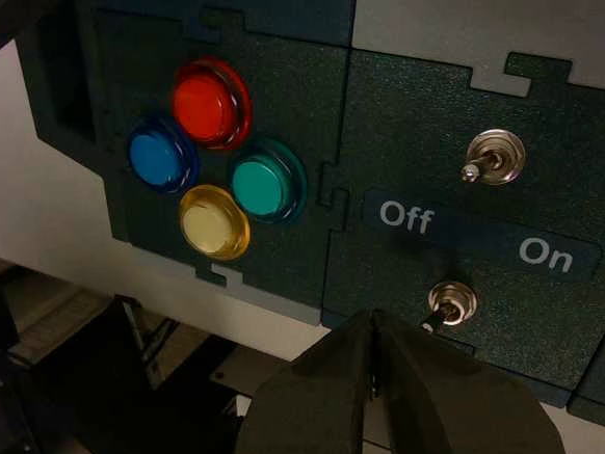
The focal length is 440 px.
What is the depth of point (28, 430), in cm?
28.8
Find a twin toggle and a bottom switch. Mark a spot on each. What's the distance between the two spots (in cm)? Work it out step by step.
Twin toggle: pixel (493, 158), depth ≈ 13.3 cm
Bottom switch: pixel (451, 301), depth ≈ 15.8 cm
Offset in the image plane ≈ 4.7 cm
Depth offset = 15.8 − 13.3 = 2.5 cm
Straight-line distance = √(offset in the image plane² + depth offset²) = √(4.7² + 2.5²) = 5.3 cm
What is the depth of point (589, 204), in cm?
13.3
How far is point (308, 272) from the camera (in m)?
0.18
